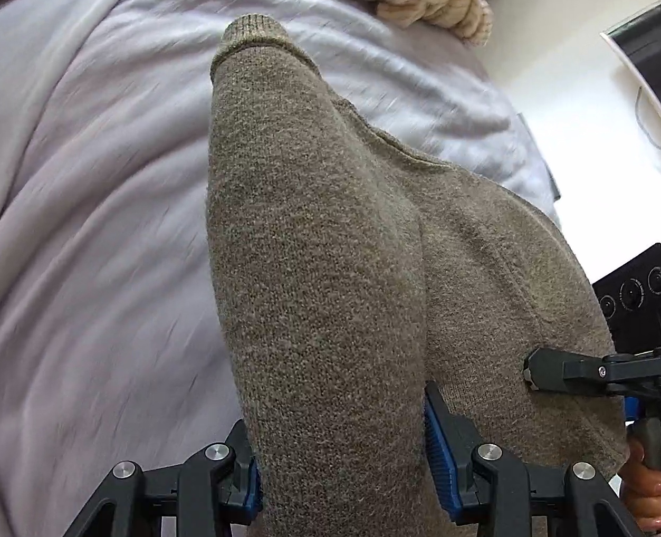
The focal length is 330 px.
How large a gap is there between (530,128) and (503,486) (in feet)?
4.544

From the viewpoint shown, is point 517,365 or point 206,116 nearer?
point 517,365

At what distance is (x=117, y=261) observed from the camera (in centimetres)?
17.6

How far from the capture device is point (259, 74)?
0.131 meters

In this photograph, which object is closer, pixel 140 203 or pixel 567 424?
pixel 567 424

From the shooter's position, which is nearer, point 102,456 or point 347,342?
point 347,342

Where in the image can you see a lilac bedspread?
(61,208)

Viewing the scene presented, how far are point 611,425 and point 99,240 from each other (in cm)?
34.3

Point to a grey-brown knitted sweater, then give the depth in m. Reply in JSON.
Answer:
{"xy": [319, 272], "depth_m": 0.096}

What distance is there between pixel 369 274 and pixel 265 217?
3.8 cm

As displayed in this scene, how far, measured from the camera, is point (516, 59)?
1.031 m

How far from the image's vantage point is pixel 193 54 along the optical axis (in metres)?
0.243

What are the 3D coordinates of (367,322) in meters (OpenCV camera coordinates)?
(0.011, 0.016, 0.096)

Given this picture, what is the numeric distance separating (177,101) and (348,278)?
231mm

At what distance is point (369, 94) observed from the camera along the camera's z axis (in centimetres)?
30.8

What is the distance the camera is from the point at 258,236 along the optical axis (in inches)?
3.92

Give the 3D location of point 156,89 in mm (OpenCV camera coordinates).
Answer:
(-148, -155, 219)

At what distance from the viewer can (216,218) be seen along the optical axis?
0.108 metres

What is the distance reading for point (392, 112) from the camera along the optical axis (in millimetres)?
316
